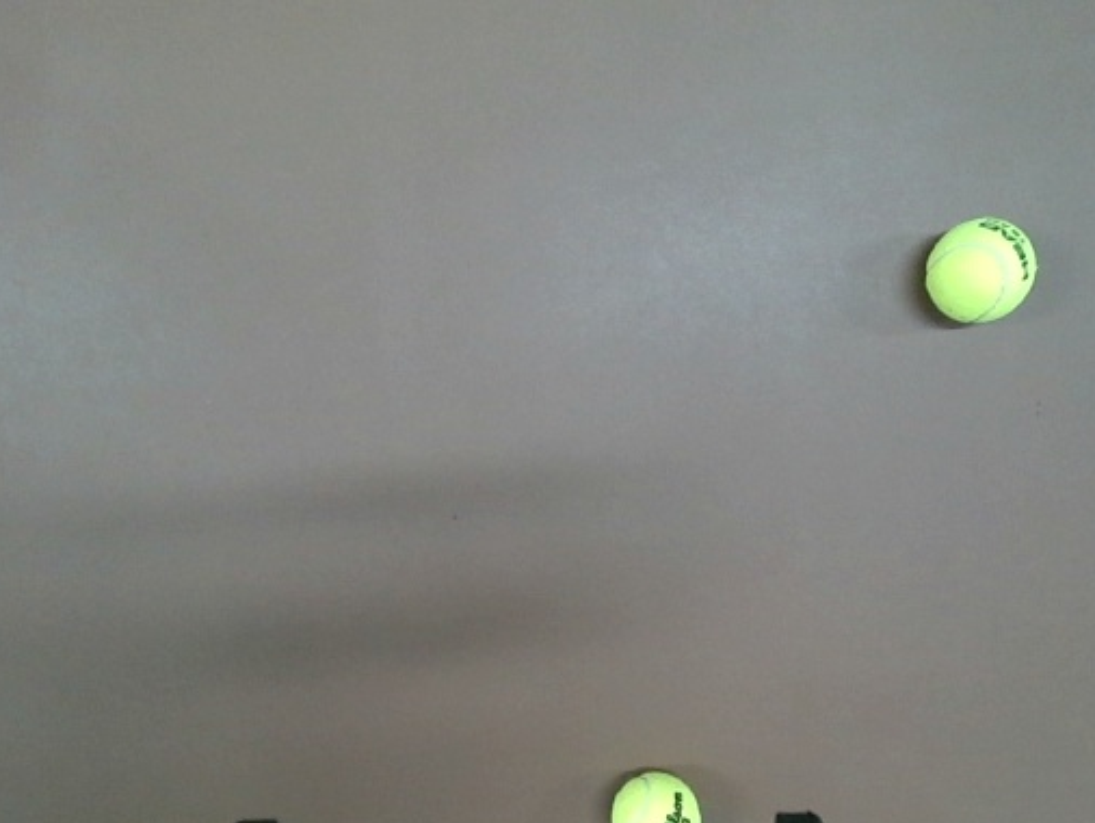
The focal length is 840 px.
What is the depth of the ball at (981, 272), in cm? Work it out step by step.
Actual size ≈ 6.6 cm
Edge pixels: (958, 225), (1003, 316)
Size in pixels = √((1003 − 958)² + (316 − 225)²) = 102 px
Depth = focal length × actual size ÷ size in pixels = 840 × 6.6 ÷ 102 = 54.4 cm
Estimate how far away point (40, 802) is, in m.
0.683
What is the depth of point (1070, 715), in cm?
64.8
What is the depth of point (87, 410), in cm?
61.6
